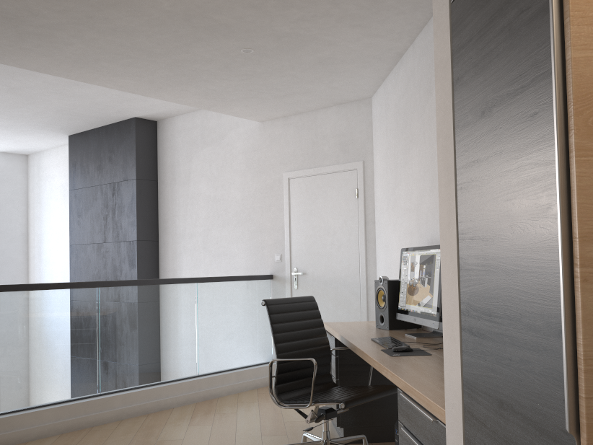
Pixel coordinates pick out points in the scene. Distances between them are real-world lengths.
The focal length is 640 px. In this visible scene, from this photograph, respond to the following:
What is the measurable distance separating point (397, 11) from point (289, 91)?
184 centimetres

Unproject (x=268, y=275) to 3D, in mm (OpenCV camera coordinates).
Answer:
(-290, 538, 6510)

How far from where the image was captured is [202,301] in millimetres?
5853

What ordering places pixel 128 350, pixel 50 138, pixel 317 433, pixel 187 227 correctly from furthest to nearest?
pixel 50 138
pixel 187 227
pixel 128 350
pixel 317 433

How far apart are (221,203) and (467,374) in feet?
18.4

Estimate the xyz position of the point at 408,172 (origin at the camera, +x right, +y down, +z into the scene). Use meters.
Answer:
(0.80, -0.36, 4.58)

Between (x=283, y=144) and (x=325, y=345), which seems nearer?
(x=325, y=345)

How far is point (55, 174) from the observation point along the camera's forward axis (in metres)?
9.44

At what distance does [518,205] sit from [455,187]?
15.9 inches

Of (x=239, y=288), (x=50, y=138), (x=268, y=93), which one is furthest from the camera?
(x=50, y=138)

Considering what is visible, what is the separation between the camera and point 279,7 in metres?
3.78

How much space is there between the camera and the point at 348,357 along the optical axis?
4224 mm

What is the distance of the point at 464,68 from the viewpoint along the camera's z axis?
5.51 feet

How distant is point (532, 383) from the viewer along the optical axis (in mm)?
1296

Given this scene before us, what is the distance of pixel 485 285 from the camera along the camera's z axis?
155 centimetres

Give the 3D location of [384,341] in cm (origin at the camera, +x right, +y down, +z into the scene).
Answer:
(48, 65, 350)

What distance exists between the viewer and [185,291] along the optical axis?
18.7 feet

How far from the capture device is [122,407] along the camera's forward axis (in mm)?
5035

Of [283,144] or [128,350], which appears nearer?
[128,350]

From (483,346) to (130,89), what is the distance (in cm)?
450

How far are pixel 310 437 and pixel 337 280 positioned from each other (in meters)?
2.32

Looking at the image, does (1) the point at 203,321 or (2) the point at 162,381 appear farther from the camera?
(1) the point at 203,321

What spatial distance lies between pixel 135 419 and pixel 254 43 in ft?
9.88
